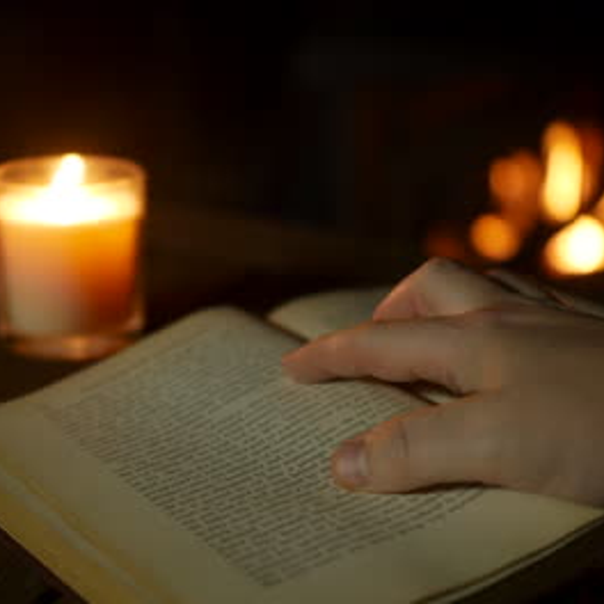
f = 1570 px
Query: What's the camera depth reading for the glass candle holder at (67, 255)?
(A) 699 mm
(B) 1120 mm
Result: A
